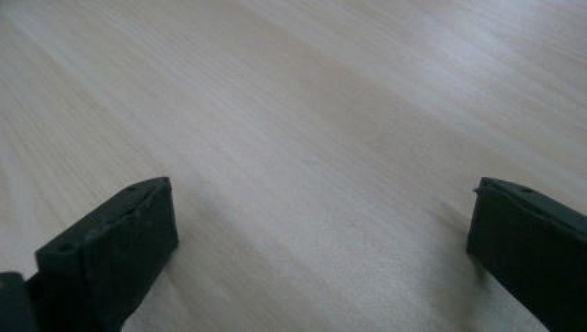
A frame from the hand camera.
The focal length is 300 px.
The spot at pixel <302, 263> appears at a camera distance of 9.6 centimeters.
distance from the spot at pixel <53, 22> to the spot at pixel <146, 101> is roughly 7.3 centimeters
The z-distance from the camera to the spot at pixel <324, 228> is 10.1 centimeters.
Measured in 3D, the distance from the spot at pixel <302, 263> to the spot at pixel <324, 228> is 1.3 centimeters.
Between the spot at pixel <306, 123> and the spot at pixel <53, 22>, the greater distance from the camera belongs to the spot at pixel <53, 22>.
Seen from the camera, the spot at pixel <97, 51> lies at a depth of 13.6 centimeters.
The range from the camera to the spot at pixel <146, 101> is 12.3 centimeters.
